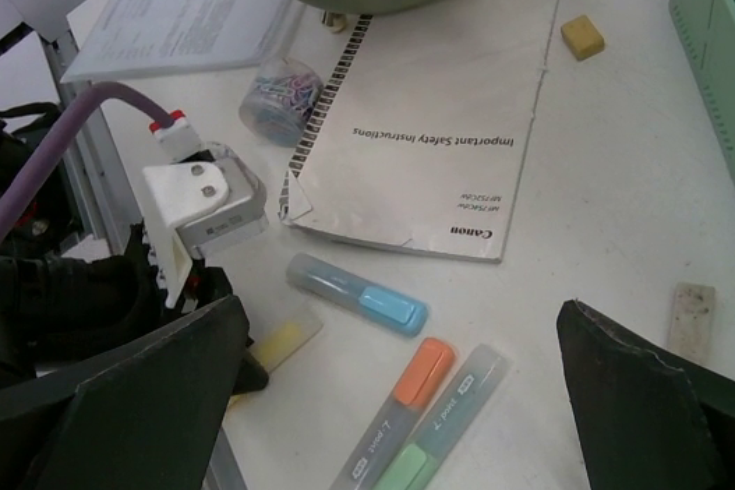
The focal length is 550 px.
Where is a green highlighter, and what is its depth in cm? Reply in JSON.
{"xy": [413, 468], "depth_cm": 31.8}
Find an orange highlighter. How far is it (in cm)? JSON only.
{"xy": [431, 363], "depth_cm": 34.2}
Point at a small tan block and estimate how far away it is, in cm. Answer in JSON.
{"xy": [580, 34], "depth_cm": 42.1}
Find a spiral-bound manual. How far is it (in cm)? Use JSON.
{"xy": [406, 164], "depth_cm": 42.5}
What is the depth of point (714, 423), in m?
0.07
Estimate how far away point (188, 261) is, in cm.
26.5
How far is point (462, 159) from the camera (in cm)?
41.3
